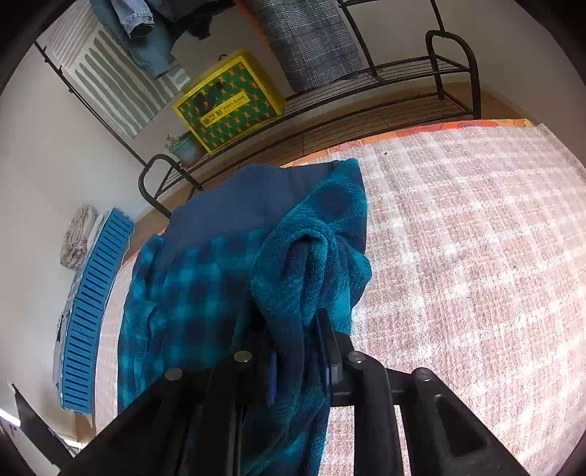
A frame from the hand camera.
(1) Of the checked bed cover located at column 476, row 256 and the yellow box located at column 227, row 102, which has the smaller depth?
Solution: the checked bed cover
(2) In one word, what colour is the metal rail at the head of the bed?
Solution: Black
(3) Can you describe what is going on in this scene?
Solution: A gripper reaches down over a bed with a pale checked cover, where a dark teal plaid garment lies crumpled. Behind the bed are a black metal rail and a shelf with a patterned box and a small plant on it. More clothes hang near the top, and a blue slatted basket stands to the left.
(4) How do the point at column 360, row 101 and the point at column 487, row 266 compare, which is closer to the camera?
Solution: the point at column 487, row 266
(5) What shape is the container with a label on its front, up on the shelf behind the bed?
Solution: Box-shaped, with a rectangular front
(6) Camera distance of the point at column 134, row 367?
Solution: approx. 20.5 cm
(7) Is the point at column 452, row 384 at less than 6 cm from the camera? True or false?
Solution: false
